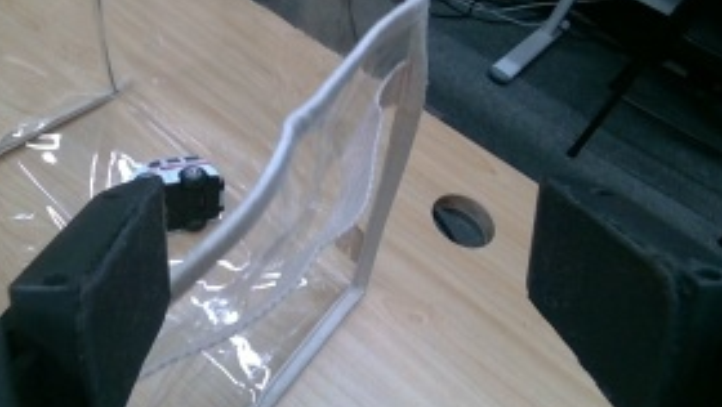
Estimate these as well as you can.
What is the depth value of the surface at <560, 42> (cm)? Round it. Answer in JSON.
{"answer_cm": 250}
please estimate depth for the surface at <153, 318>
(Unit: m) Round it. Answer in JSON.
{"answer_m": 0.09}
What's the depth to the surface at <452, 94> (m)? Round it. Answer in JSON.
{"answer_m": 2.05}
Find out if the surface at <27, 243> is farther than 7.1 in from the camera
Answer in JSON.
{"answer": true}
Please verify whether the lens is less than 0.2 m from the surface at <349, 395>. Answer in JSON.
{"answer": false}
